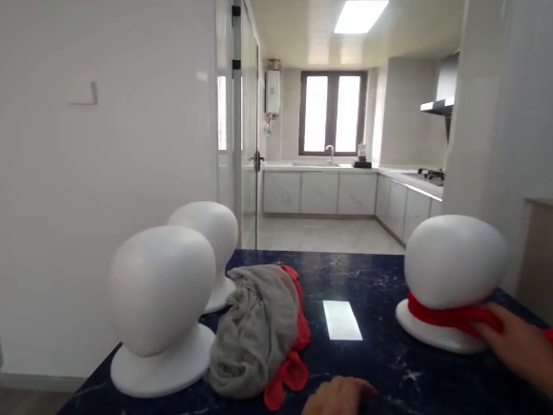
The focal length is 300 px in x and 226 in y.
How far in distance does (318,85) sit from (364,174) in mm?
1700

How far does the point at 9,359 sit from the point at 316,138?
3.875 m

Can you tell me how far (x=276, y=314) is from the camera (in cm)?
62.0

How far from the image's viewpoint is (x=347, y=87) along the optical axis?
3779mm

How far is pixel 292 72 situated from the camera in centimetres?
352.8

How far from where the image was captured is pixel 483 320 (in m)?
0.551

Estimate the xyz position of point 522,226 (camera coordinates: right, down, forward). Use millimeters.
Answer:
(813, 75, 1016)

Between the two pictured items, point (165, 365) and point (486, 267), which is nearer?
point (165, 365)

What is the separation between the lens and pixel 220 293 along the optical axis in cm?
72.5

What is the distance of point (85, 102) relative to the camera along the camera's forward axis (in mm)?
868

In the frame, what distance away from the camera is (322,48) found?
3145 millimetres

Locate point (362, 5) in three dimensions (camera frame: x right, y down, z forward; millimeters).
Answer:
(560, -1712, 1660)

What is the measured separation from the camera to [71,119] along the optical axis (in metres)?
0.899

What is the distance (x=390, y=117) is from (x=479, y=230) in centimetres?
342.7

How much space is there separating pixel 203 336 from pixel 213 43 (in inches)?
36.10

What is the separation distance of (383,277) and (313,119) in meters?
3.701

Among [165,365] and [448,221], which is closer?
[165,365]

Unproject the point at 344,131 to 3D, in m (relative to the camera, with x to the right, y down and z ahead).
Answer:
(0.964, -1.415, 4.027)

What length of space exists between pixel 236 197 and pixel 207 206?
604 millimetres

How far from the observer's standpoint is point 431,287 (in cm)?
57.2
